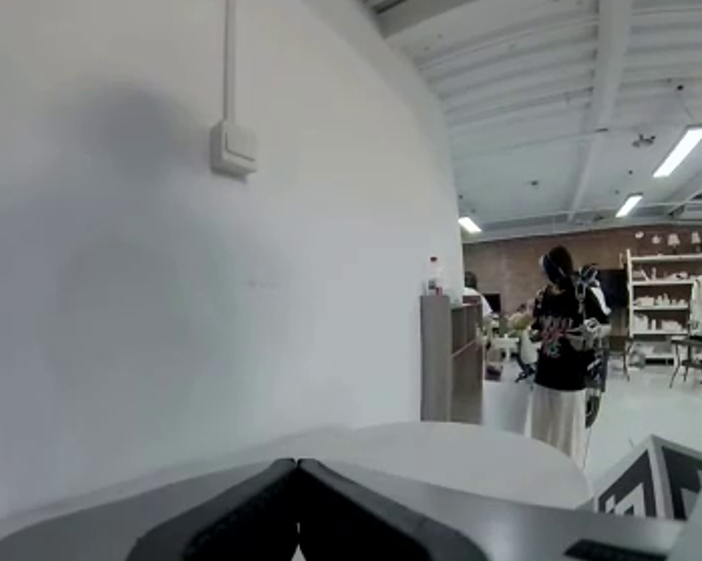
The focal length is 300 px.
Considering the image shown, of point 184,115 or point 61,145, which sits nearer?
point 61,145

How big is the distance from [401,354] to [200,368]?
851 millimetres

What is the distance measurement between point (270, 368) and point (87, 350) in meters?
0.364

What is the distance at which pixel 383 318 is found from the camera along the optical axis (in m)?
1.068

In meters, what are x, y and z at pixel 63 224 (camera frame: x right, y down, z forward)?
(-0.394, -0.090, 0.312)

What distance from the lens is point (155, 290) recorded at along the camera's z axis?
42.6cm

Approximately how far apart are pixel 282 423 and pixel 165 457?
0.909 feet

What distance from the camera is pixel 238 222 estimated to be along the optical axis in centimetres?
58.0

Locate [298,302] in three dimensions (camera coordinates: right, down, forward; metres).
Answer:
(-0.123, 0.052, 0.708)

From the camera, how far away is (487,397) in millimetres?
1996

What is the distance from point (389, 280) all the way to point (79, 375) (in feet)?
3.210

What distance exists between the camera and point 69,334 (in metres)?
0.306

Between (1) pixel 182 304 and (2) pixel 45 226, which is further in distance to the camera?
(1) pixel 182 304

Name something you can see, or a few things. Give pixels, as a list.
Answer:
- person (560, 352)

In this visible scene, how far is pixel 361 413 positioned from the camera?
90.2cm

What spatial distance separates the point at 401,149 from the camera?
1.384 metres

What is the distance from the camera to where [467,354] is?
5.375ft

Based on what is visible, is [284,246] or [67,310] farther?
[284,246]
